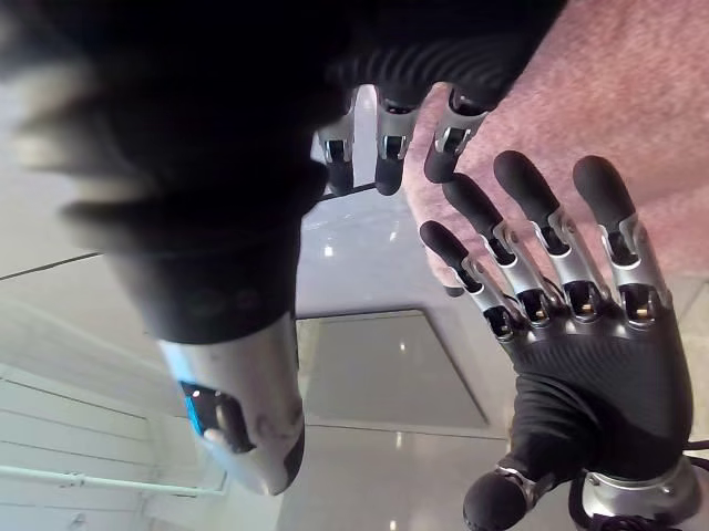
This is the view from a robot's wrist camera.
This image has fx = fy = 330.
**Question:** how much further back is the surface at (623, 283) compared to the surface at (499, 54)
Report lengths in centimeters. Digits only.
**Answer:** 8.7

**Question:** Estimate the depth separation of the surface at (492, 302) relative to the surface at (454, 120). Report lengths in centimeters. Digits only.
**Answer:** 5.8

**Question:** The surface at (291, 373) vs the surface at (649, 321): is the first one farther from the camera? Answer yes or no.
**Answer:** no

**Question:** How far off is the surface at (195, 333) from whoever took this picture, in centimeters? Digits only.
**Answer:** 6.4

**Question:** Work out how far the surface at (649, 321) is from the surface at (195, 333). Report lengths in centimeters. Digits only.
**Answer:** 19.3

